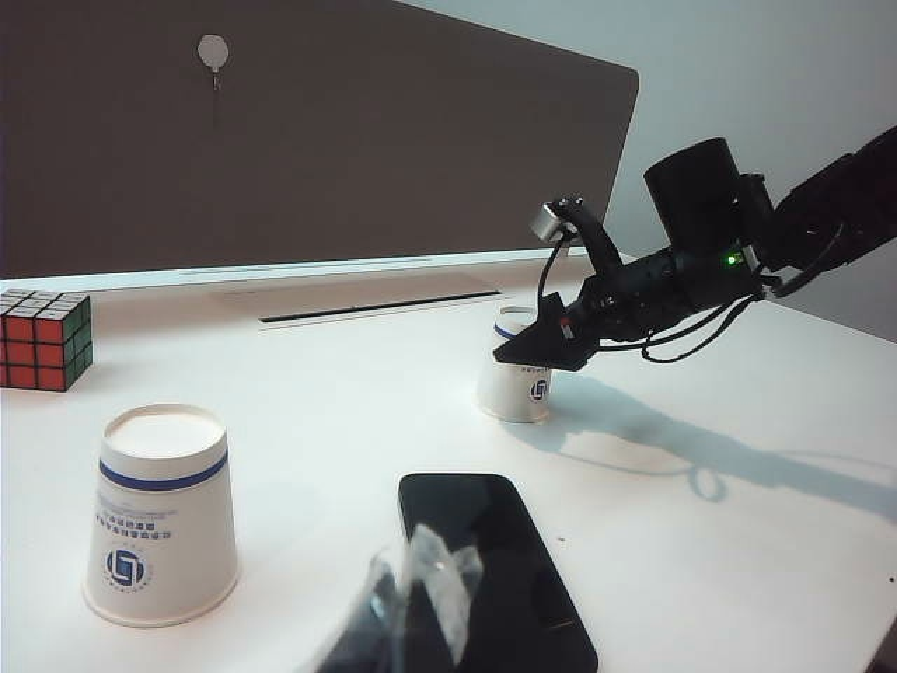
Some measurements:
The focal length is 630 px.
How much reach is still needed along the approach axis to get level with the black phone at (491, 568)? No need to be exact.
19cm
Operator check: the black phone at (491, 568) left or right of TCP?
Right
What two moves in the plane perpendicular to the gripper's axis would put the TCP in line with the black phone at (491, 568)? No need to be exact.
Right: 2cm, down: 21cm
